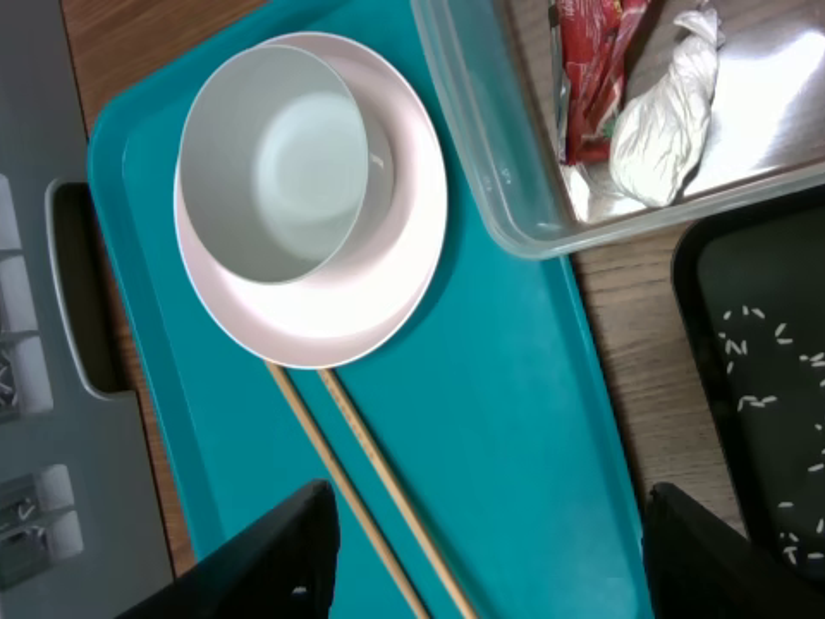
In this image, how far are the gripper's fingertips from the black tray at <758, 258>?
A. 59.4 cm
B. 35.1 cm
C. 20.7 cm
C.
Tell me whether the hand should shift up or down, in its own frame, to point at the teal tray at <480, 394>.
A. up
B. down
B.
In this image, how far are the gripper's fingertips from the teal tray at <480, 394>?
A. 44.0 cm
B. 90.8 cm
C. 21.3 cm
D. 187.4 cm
C.
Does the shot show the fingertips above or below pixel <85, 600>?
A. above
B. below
A.
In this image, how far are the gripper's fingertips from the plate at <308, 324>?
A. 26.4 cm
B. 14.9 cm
A.
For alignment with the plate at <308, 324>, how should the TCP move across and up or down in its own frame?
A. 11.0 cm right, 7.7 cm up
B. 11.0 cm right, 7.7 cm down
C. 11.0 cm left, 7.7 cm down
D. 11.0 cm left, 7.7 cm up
C.
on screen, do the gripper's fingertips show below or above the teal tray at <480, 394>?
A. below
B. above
A.
